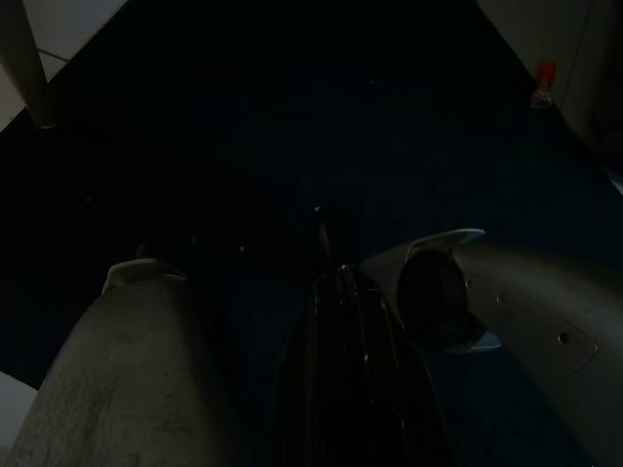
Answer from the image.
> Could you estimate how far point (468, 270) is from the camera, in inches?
I'd say 11.4 in.
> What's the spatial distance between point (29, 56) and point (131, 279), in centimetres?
Estimated: 29.2 cm.
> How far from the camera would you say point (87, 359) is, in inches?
Depth: 5.3 in.
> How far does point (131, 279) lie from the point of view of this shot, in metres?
About 0.262 m from the camera.
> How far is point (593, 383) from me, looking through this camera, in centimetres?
Maybe 17.9 cm.
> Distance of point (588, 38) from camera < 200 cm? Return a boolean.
True
